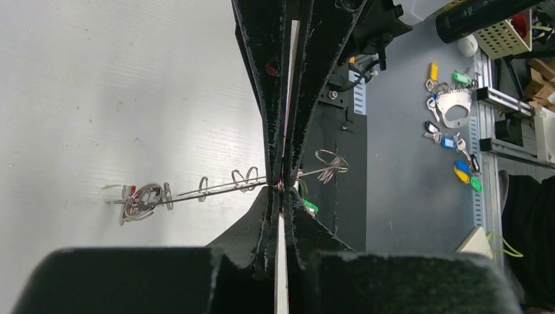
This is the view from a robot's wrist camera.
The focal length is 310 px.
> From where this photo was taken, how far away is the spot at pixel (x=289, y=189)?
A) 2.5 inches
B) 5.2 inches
B
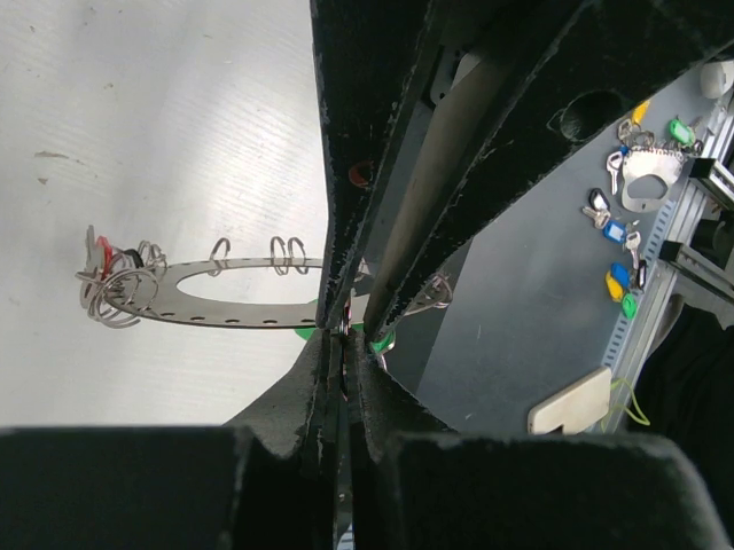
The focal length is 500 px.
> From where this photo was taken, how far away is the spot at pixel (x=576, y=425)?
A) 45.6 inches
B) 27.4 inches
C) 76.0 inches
B
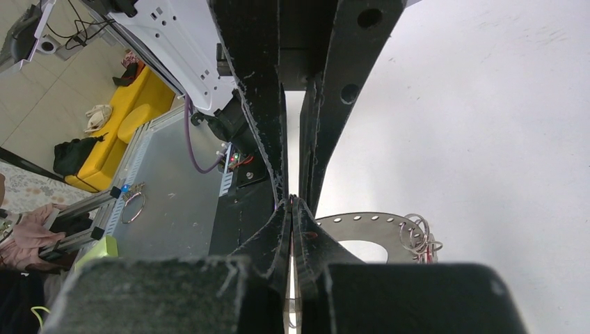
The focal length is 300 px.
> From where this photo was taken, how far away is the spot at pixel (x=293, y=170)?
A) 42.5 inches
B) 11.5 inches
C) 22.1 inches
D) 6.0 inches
C
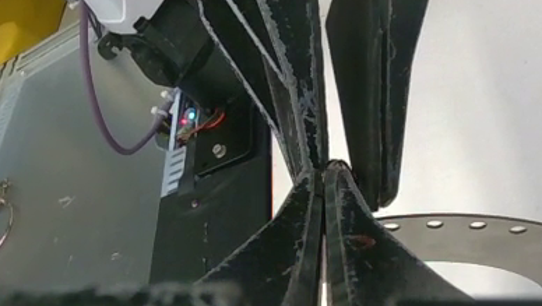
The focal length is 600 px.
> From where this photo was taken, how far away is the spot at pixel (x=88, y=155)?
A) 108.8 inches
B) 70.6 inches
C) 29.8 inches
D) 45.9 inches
C
